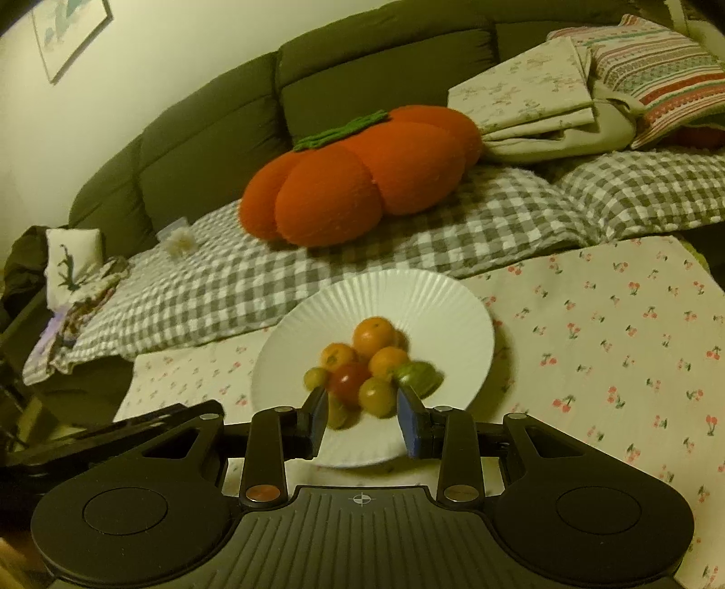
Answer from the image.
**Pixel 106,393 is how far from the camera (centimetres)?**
Approx. 63.3 cm.

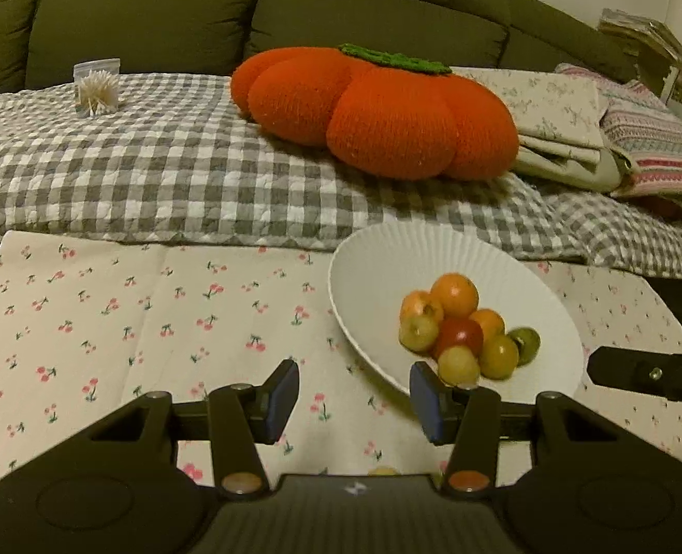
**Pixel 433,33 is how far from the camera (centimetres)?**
Approx. 71.9 cm.

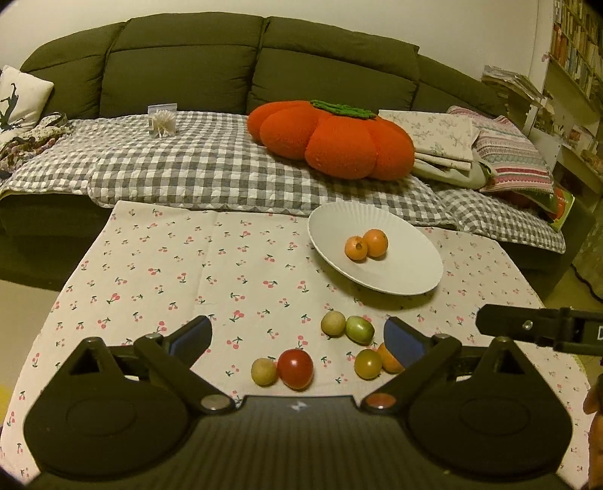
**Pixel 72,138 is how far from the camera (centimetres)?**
Approx. 56.5 cm.

